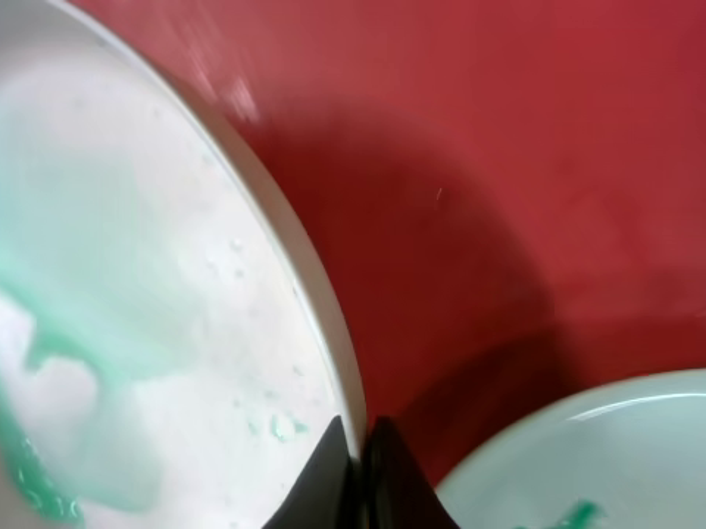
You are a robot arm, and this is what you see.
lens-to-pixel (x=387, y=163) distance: 13.5 cm
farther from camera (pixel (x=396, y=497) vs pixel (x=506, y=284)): Pixel (x=506, y=284)
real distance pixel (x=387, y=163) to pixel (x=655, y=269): 7.5 cm
